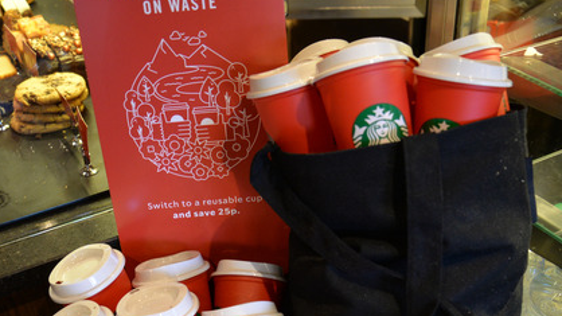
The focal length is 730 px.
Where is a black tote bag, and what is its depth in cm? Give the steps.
Location: (405, 241)
Edge pixels: (287, 276), (531, 206)
Size in pixels = sqrt((531 - 287)**2 + (276 - 206)**2) = 254 px
Actual size ~ 23.6 cm
Distance = focal length * actual size / size in pixels = 730 * 23.6 / 254 = 67.8 cm
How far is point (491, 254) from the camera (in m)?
0.682
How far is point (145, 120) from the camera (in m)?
0.814
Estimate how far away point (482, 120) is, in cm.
66.1
